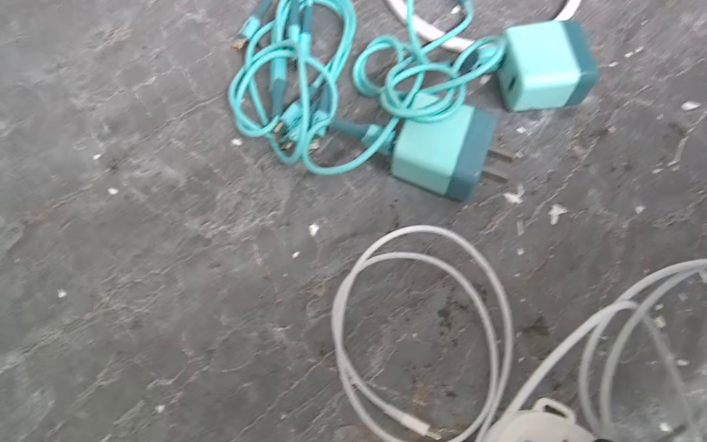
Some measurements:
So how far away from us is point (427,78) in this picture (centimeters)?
29.4cm
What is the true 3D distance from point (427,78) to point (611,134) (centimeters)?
11.2cm
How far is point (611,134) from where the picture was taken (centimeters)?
27.8cm
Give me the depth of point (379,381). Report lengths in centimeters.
22.3cm
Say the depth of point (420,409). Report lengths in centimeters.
21.7cm
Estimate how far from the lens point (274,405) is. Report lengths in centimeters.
22.0cm
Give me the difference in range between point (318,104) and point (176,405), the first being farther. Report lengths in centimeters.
5.7cm
